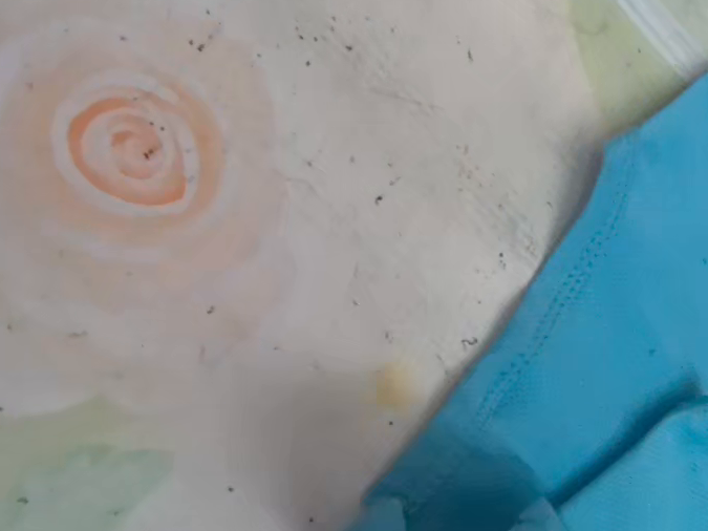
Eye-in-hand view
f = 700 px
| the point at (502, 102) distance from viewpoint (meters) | 0.22 |
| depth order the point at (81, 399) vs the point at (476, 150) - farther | point at (476, 150) |
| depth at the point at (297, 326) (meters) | 0.19 |
